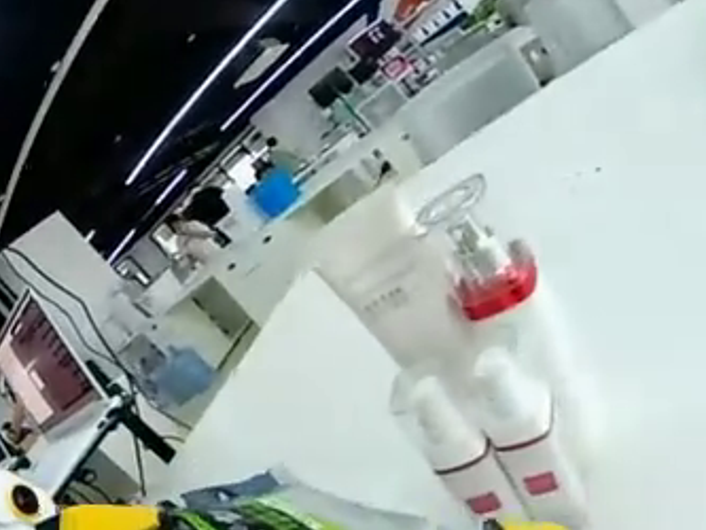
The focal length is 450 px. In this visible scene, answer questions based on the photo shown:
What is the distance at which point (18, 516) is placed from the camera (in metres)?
0.178

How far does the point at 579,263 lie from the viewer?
372mm

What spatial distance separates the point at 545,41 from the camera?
1594mm

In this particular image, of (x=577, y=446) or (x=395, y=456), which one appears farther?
(x=395, y=456)

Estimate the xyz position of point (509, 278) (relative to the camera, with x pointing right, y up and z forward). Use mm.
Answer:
(68, -4, 183)

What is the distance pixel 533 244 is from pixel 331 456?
0.302 metres

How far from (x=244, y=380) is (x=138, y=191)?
506.4 cm

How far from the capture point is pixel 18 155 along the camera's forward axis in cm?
284.7

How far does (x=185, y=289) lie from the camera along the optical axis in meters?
3.406

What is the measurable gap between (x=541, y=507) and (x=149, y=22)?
12.533ft

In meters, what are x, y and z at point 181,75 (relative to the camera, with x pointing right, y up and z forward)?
(-1.604, 2.002, 4.035)

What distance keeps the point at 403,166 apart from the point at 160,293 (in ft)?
7.960

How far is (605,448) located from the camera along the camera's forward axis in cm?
21.3

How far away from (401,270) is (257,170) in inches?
210.97

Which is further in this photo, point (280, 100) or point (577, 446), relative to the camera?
point (280, 100)

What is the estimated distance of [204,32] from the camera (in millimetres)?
3683

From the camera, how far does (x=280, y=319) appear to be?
2.915 feet

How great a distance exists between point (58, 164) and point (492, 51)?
4045 millimetres

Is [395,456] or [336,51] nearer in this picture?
[395,456]

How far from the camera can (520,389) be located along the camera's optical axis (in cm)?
16.1

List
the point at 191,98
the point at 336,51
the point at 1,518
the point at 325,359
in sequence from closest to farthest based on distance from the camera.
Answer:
the point at 1,518 → the point at 325,359 → the point at 191,98 → the point at 336,51

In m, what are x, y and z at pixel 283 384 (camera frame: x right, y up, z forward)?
(-0.095, -0.167, 0.601)

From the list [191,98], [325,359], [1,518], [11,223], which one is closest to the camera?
[1,518]
